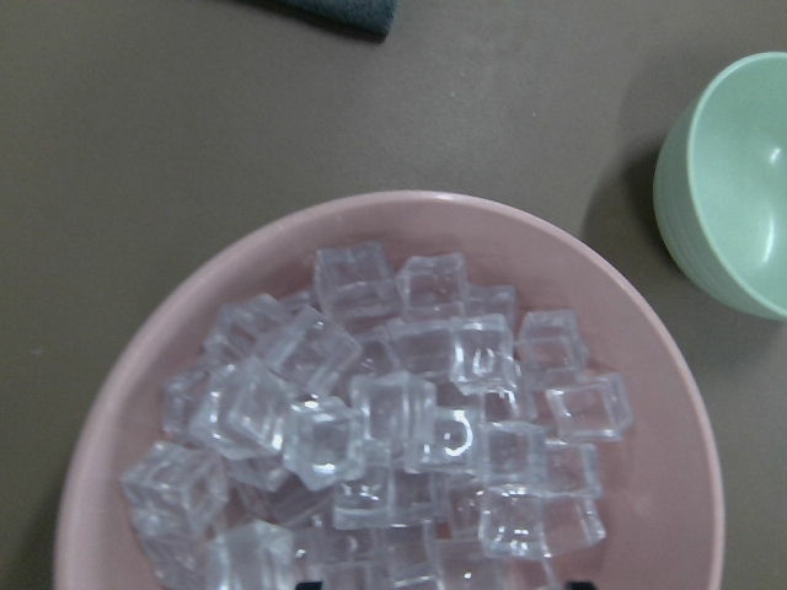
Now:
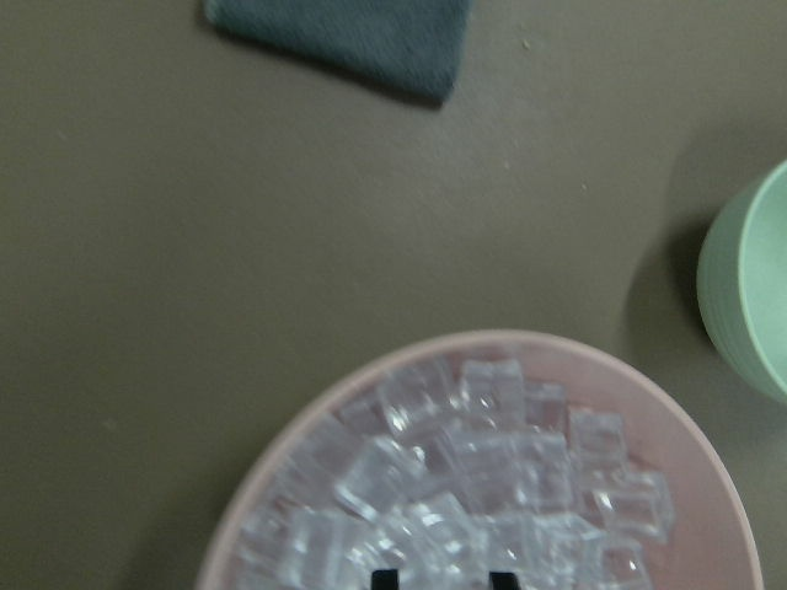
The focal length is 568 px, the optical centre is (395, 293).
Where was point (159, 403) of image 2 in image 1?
[15, 286]
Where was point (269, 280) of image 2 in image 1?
[147, 157]
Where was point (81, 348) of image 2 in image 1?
out of view
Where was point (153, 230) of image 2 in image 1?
[13, 99]
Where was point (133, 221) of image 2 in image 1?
out of view
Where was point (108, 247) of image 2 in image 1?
out of view
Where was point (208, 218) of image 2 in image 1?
[77, 88]
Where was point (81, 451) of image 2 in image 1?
out of view
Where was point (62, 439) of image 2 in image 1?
out of view
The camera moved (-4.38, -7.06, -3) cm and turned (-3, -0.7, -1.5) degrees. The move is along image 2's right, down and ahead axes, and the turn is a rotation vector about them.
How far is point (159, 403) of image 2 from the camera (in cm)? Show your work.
Same point in image 1: (15, 286)
Lens distortion: small
Corrected for the turn = (15, 286) rotated by (3, 0.7, 1.5) degrees = (25, 247)
Disparity in y = 247 − 403 = -156 px
Pixels from centre = 247 − 293 = -46 px
Depth = (focal length × move down − pixels from centre × move ahead) ÷ disparity = (568 × (-7.06) − (-46) × (-3)) ÷ (-156) = (-4010.08 − 138) ÷ (-156) = -4148.08 ÷ (-156) = 26.6 cm
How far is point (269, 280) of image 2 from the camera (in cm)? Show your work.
Same point in image 1: (147, 157)
Lens distortion: small
Corrected for the turn = (147, 157) rotated by (3, 0.7, 1.5) degrees = (156, 119)
Disparity in y = 119 − 280 = -161 px
Pixels from centre = 119 − 293 = -174 px
Depth = (focal length × move down − pixels from centre × move ahead) ÷ disparity = (568 × (-7.06) − (-174) × (-3)) ÷ (-161) = (-4010.08 − 522) ÷ (-161) = -4532.08 ÷ (-161) = 28.1 cm
